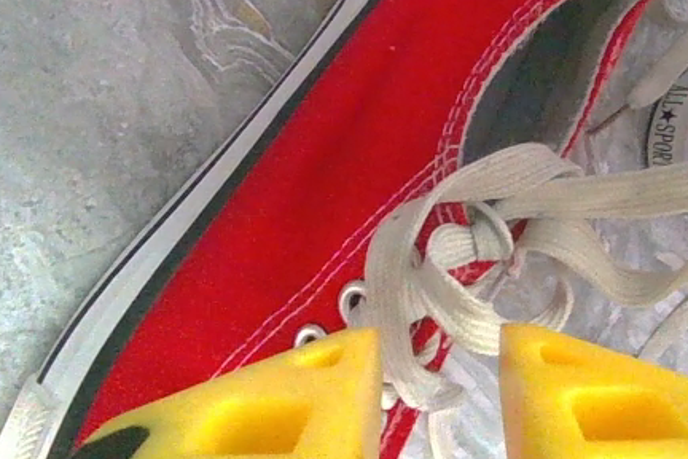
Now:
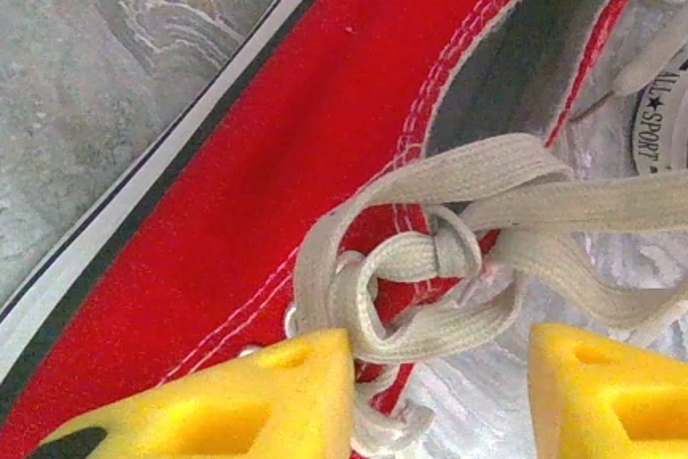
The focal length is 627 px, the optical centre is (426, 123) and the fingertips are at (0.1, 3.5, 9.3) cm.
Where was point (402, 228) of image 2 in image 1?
[444, 220]
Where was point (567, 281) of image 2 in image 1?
[586, 263]
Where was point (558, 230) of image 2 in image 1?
[577, 218]
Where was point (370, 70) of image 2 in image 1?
[412, 84]
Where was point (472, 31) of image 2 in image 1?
[500, 48]
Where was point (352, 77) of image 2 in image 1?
[396, 90]
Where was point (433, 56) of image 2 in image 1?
[467, 70]
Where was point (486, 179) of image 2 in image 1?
[515, 180]
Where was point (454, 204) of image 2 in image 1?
[489, 201]
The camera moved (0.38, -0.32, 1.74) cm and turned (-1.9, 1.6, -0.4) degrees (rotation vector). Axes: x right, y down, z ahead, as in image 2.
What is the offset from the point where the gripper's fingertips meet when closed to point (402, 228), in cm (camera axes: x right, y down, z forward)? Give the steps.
Match in image 1: (444, 220)
Lens distortion: small
With the camera's turn undone = (444, 220) rotated by (1.9, -1.6, 0.4) degrees = (426, 199)
Shift in y = 199 - 228 = -29 px
Pixels from centre = 199 - 123 = 76 px
Depth = (focal length · move down - pixels from centre · move ahead) / shift = (627 · (-0.32) - 76 · 1.74) / (-29) = (-200.64 - 132.24) / (-29) = -332.88 / (-29) = 11.5 cm
Right of the camera = (x - centre x) · depth / focal length = (402 - 426) · 11.5 / 627 = -0.4 cm
Down from the camera = (y - centre y) · depth / focal length = (228 - 123) · 11.5 / 627 = 1.9 cm
Offset = (right, down, depth) - fingertips = (-0.4, 1.9, 11.5) - (0.1, 3.5, 9.3) = (-0.5, -1.6, 2.2) cm
Between the fingers? no
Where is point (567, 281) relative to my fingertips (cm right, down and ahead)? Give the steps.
Match in image 1: (586, 263)
Lens distortion: small
With the camera's turn undone = (586, 263) rotated by (1.9, -1.6, 0.4) degrees = (566, 242)
Shift in y = 242 - 281 = -39 px
Pixels from centre = 242 - 123 = 119 px
Depth = (focal length · move down - pixels from centre · move ahead) / shift = (627 · (-0.32) - 119 · 1.74) / (-39) = (-200.64 - 207.06) / (-39) = -407.7 / (-39) = 10.5 cm
Right of the camera = (x - centre x) · depth / focal length = (567 - 426) · 10.5 / 627 = 2.4 cm
Down from the camera = (y - centre y) · depth / focal length = (281 - 123) · 10.5 / 627 = 2.6 cm
Offset = (right, down, depth) - fingertips = (2.4, 2.6, 10.5) - (0.1, 3.5, 9.3) = (2.3, -0.9, 1.2) cm
Between the fingers? maybe
